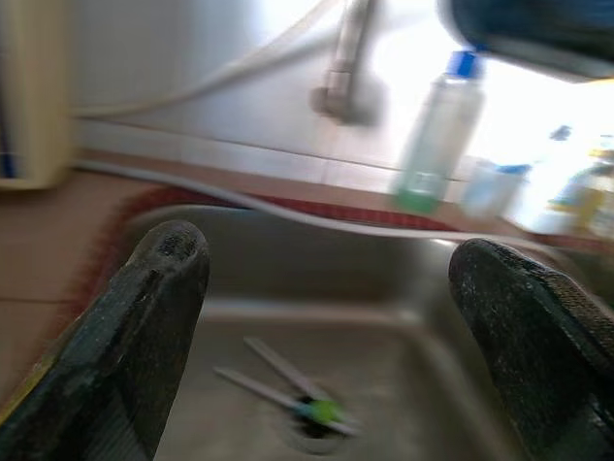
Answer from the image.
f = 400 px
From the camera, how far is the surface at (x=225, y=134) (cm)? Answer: Looks like 47.5 cm.
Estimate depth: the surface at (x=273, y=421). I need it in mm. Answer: Depth: 385 mm.
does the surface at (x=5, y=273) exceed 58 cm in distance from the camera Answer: no
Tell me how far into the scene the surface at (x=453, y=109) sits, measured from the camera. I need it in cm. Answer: That's 45.9 cm.
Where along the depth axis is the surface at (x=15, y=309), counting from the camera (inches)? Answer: Around 8.9 in.
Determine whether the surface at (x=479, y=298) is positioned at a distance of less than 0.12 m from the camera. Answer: yes
